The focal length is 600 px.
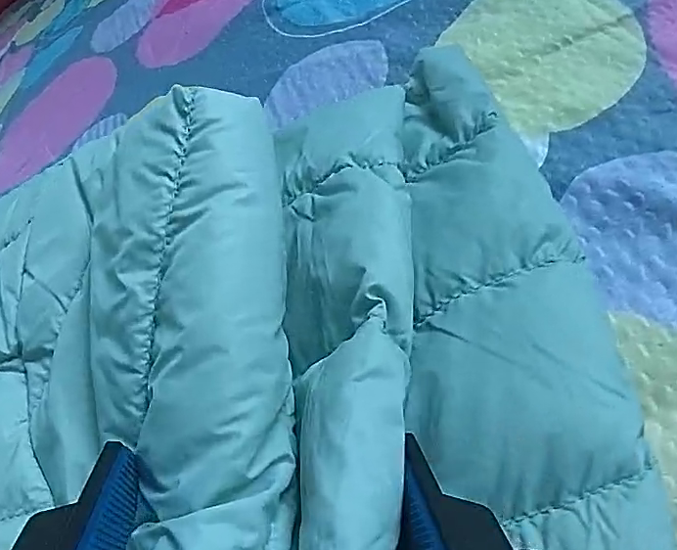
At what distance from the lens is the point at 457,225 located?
14.0cm

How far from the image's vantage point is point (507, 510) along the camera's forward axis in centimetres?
10.8

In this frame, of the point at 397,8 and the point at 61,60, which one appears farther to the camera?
the point at 61,60

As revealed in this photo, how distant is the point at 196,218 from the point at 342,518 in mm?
72

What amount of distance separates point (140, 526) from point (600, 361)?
3.93 inches

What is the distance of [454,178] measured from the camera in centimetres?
14.6

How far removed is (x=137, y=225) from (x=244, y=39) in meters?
0.292

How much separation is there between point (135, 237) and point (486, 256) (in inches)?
3.17

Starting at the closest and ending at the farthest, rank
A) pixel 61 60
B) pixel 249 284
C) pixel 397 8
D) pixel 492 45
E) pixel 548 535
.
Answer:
pixel 548 535 < pixel 249 284 < pixel 492 45 < pixel 397 8 < pixel 61 60

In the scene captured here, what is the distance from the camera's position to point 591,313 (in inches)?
4.90

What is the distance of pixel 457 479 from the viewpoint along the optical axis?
114mm

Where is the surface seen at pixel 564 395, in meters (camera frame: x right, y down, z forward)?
(0.046, 0.023, 0.113)

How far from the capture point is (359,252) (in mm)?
133

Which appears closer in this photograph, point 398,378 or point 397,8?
point 398,378

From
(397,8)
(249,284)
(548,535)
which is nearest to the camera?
(548,535)

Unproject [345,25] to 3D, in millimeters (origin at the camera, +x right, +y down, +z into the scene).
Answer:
(7, -145, 331)

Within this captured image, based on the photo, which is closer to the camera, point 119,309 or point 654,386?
point 119,309

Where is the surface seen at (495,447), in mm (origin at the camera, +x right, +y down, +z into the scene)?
(32, 34, 113)

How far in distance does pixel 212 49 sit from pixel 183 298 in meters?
0.326

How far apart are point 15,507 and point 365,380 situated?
0.319 ft

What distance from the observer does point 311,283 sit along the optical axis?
0.138 metres

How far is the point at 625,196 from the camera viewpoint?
0.618 feet

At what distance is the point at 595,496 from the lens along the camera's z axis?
4.08 inches
